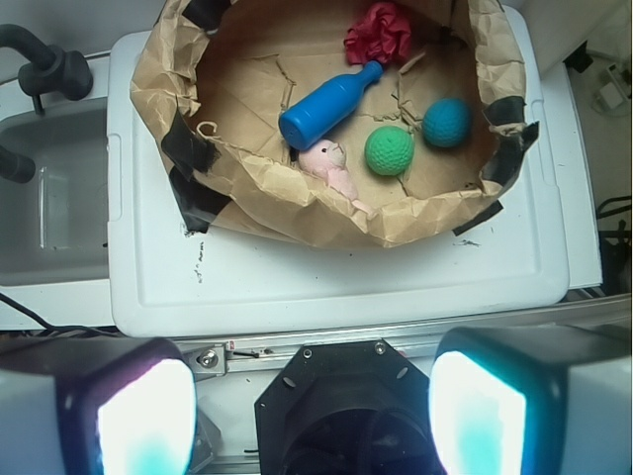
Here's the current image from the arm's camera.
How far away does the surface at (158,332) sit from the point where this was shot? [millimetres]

~279 millimetres

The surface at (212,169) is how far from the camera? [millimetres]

~189 millimetres

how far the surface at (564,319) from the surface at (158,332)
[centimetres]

~35.6 centimetres

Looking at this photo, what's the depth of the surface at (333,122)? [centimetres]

~25.9 centimetres

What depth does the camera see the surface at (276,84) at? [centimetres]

~28.6 centimetres

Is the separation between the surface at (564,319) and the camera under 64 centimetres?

yes

